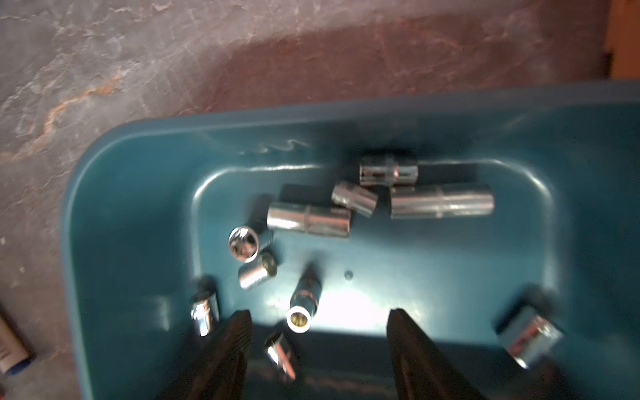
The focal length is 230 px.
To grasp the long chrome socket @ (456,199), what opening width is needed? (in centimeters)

approx. 1.5 cm

